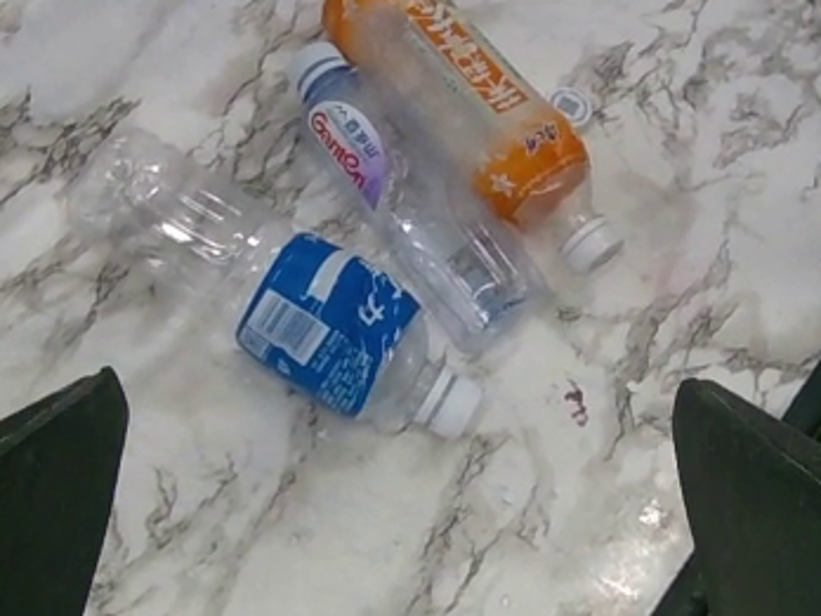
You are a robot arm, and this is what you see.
Where would the bottle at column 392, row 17 be in the camera's coordinate system (x right, y down, z forward)? Give x, y, z in meters.
Answer:
(-0.025, -0.144, 0.501)
Determine the 3D coordinates of the blue label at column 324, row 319 in the camera frame, defined as x right, y down, z forward, and express them in meters.
Answer:
(-0.052, 0.017, 0.415)
